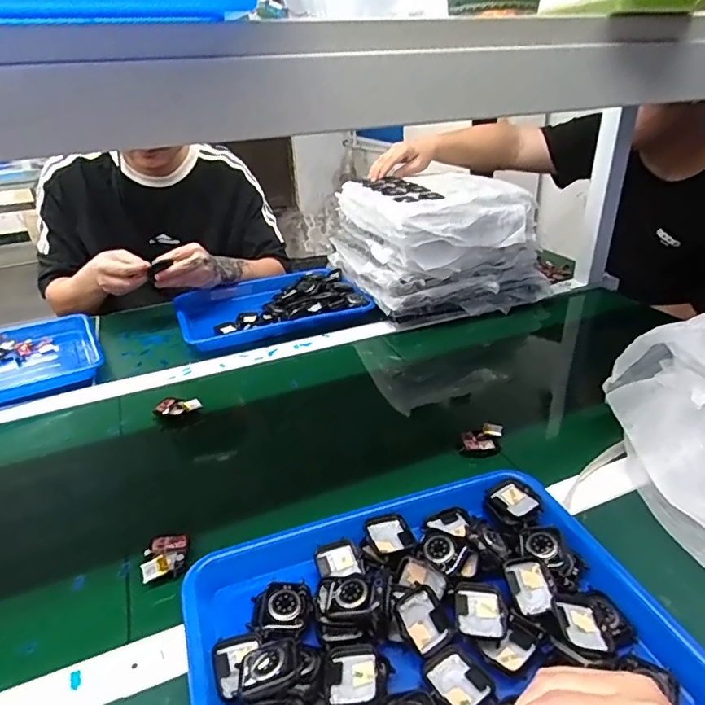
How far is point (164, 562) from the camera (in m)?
0.459
